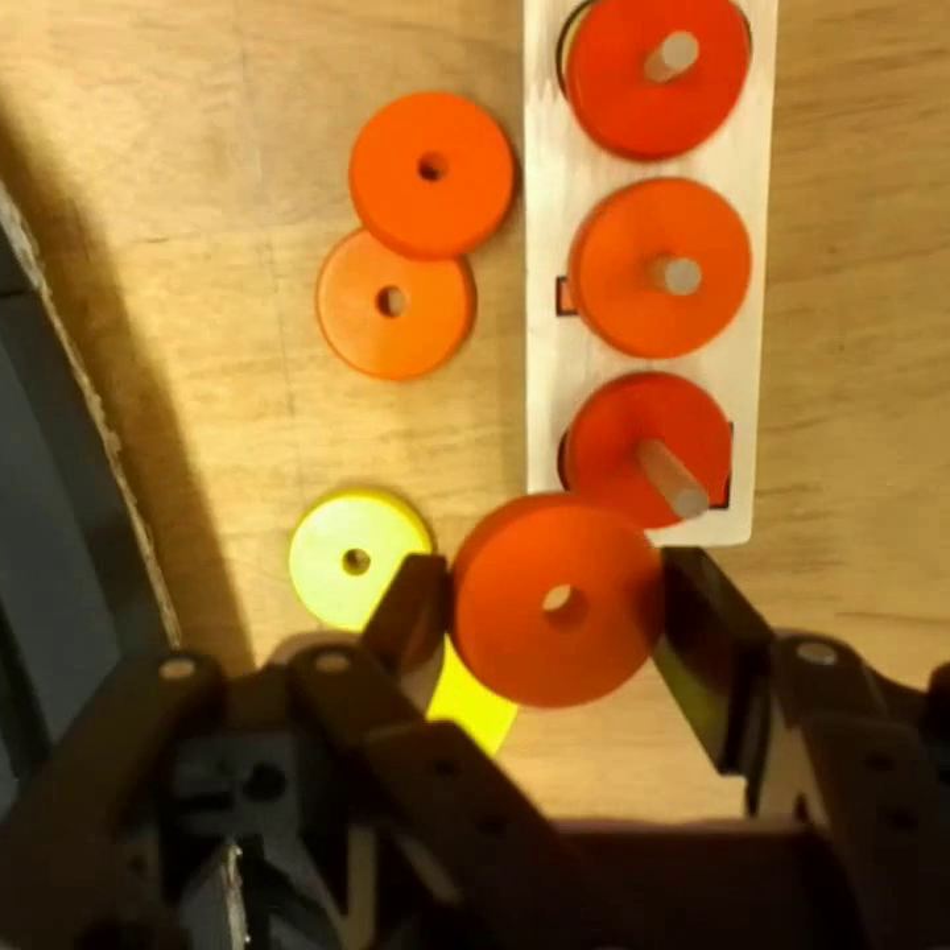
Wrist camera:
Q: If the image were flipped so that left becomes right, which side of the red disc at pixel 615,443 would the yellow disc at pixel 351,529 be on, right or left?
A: right
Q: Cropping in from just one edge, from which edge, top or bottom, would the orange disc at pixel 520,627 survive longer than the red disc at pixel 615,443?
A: top
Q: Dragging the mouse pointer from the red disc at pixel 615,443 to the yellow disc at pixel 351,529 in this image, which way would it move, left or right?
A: left
